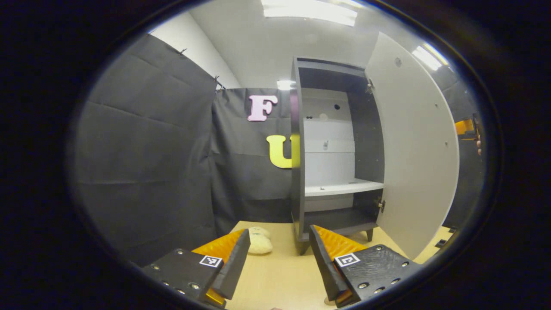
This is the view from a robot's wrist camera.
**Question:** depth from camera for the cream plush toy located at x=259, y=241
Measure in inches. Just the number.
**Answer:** 20.9

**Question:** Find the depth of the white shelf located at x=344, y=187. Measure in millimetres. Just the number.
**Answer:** 510

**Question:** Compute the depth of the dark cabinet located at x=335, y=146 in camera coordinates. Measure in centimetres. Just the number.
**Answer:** 79.8

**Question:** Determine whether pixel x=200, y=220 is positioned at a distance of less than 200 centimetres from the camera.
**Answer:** Yes.

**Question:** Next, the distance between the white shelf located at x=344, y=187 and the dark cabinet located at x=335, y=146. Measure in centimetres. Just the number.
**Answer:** 37.6

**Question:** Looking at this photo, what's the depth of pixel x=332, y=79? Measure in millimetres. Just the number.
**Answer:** 638

